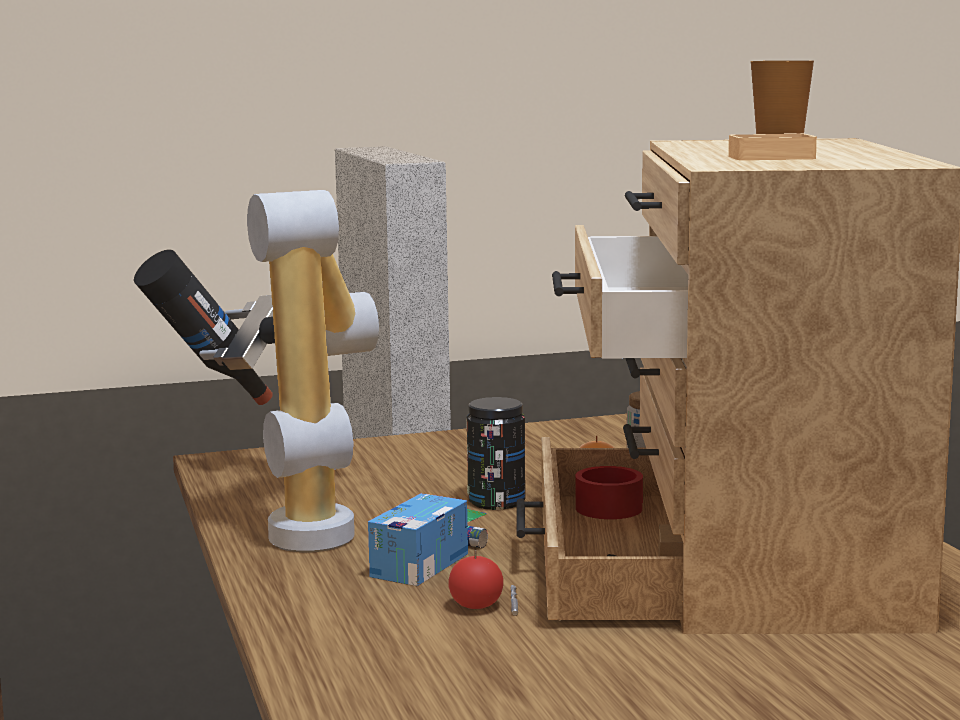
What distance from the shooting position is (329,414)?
6.238ft

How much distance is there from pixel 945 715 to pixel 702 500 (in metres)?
0.332

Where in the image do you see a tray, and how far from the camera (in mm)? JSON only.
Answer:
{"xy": [772, 146], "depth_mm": 1641}

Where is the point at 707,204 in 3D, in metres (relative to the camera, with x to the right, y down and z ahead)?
(0.238, -0.162, 1.515)

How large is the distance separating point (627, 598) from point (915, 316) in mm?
441

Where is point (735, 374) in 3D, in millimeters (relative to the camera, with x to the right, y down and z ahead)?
(274, 16, 1553)

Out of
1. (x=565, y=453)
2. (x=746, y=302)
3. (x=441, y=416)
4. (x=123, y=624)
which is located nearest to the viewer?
(x=746, y=302)

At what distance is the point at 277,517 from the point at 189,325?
0.413 meters

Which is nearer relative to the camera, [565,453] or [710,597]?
[710,597]

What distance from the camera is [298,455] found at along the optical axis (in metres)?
1.870

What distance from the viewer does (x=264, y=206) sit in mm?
1827

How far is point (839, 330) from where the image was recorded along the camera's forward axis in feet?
5.053

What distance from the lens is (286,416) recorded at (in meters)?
1.882

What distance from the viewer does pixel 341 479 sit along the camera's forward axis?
2.212m

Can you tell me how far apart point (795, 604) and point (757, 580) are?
51 millimetres

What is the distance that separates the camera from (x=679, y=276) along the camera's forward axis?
1.999 m

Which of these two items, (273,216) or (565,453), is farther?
(565,453)

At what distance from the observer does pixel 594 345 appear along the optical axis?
1.566 metres

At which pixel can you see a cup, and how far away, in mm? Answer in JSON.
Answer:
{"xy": [781, 95], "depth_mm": 1705}
